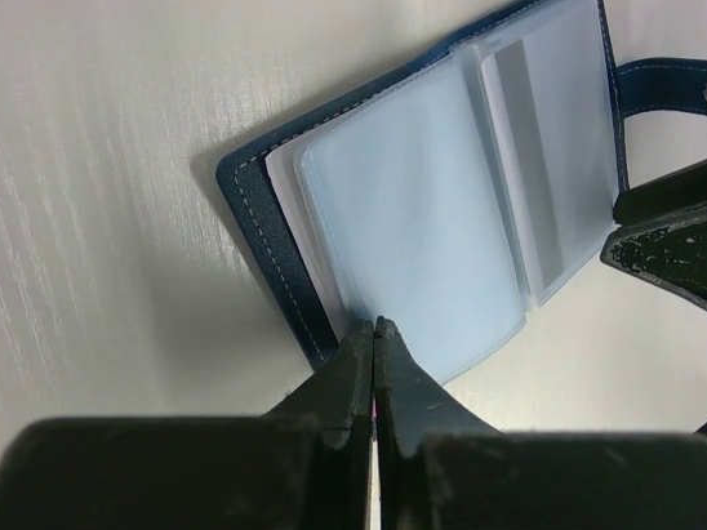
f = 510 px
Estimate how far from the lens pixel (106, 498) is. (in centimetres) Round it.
Maybe 3 cm.
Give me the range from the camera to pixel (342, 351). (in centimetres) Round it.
Looks like 11 cm.
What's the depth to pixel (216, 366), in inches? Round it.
Looks like 5 in.
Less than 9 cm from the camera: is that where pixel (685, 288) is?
no
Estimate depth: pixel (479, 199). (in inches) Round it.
Its depth is about 6 in.
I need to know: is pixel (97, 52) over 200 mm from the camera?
no
